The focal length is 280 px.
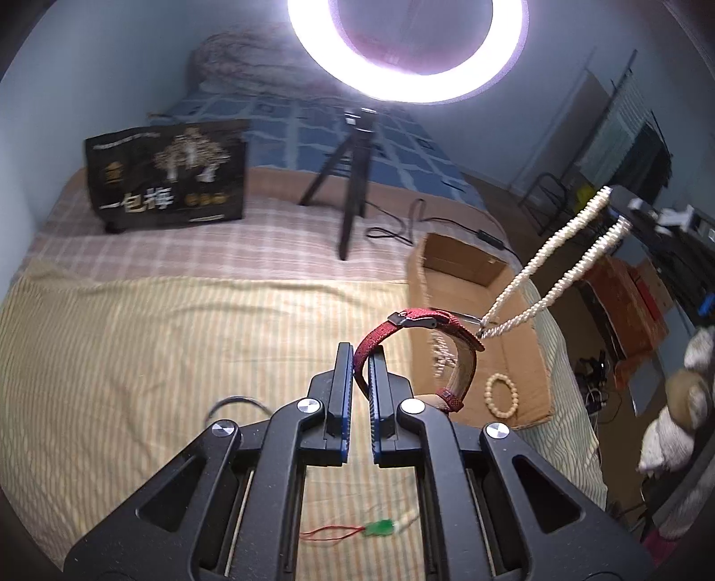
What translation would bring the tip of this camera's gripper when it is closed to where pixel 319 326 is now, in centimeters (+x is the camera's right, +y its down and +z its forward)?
(-4.2, 1.4, 16.4)

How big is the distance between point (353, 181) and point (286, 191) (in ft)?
0.50

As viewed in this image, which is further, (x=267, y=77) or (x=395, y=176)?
(x=267, y=77)

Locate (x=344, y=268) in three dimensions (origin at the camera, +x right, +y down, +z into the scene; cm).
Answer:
(-1.9, -1.8, 36.4)

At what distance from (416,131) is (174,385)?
3.787 feet

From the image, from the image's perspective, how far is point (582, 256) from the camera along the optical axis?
170.5 cm

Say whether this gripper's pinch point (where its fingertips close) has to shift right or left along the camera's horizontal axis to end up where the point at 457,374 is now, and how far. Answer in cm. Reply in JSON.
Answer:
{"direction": "right", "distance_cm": 5.2}

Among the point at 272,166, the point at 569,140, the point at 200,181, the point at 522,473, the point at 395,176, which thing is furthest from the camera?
the point at 569,140

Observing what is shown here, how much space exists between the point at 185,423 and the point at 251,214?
0.964 ft

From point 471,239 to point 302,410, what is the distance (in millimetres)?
521

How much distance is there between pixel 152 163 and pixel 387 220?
378mm

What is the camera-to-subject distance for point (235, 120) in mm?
258

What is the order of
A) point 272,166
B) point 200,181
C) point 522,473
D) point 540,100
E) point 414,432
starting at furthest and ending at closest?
point 540,100 > point 272,166 > point 200,181 > point 414,432 > point 522,473

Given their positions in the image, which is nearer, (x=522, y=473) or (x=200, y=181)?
(x=522, y=473)

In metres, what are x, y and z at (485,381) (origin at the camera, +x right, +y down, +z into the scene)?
(0.161, 0.125, 0.306)

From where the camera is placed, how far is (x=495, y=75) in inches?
9.17

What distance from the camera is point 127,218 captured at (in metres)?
0.27

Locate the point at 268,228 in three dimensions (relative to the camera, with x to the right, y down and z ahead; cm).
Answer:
(-12.7, -7.5, 36.8)

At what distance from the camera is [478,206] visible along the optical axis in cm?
67.2

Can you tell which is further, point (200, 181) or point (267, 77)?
point (267, 77)

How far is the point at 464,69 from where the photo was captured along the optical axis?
23.2cm

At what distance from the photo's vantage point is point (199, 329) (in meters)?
0.24

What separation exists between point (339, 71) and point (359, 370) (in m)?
0.28

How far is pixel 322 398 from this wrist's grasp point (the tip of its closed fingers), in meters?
0.05

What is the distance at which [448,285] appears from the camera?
0.40 meters

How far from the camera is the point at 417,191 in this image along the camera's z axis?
22.45 inches

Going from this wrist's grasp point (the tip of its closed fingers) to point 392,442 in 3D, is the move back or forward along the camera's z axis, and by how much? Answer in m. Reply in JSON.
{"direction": "back", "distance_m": 0.062}
